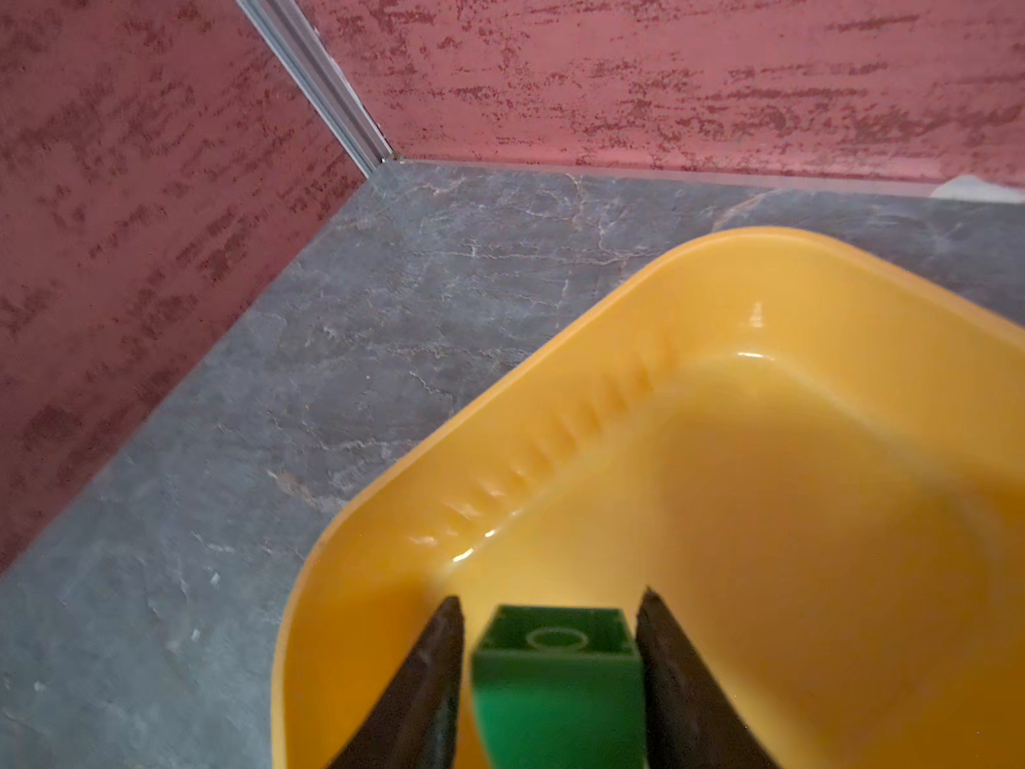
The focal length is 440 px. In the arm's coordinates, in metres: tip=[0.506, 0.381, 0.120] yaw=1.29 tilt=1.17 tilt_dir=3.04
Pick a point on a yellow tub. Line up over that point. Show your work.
Yellow tub: pixel (879, 487)
Spot straight below the gripper: (538, 624)
Gap right in the picture ≈ 0.100 m
Gap up in the picture ≈ 0.051 m
Picture right, in the arm's axes = (cos(yaw), sin(yaw)) = (cos(1.29), sin(1.29)) = (0.277, 0.961)
Picture up, in the arm's axes = (-sin(yaw), cos(yaw)) = (-0.961, 0.277)
Move = gap right × picture right + gap up × picture up = 0.100 × (0.277, 0.961) + 0.051 × (-0.961, 0.277) = (-0.021, 0.110) m
New position = tip + move = (0.506, 0.381) + (-0.021, 0.110) = (0.485, 0.491) m
Distance to move = √((-0.021)² + 0.110²) = 0.112 m
Lined up before the move (within 0.02 m)? 0.112 ≥ 0.02, so no
